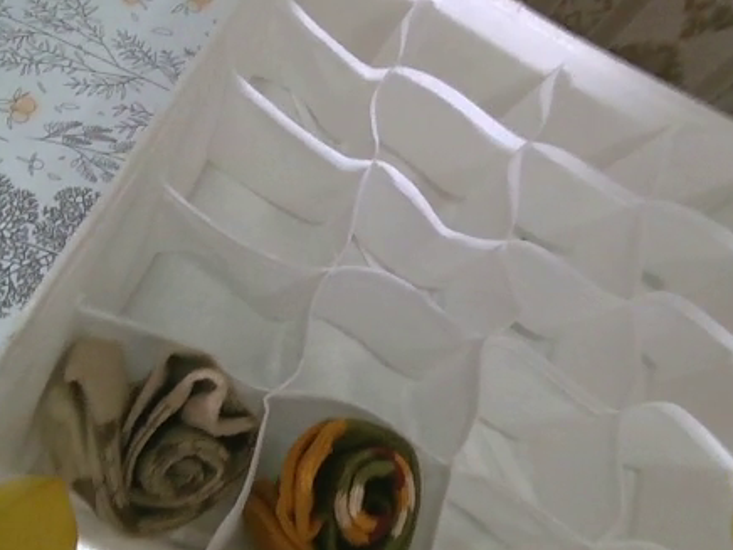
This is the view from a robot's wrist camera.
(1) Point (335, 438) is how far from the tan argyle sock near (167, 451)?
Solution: The distance of the tan argyle sock near (167, 451) from point (335, 438) is about 0.061 m.
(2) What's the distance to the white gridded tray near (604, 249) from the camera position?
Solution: The distance from the camera to the white gridded tray near (604, 249) comes out to 0.349 m.
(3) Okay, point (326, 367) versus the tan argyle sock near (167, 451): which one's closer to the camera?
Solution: Looking at point (326, 367) and the tan argyle sock near (167, 451), the camera sits closer to the tan argyle sock near (167, 451).
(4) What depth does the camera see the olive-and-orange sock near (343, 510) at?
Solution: Measured from the camera, the olive-and-orange sock near (343, 510) is 0.239 m away.
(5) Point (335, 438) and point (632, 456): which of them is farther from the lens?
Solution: Measured from the camera, the farther of point (335, 438) and point (632, 456) is point (632, 456).
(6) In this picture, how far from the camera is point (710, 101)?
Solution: Point (710, 101) lies at roughly 0.492 m from the camera.
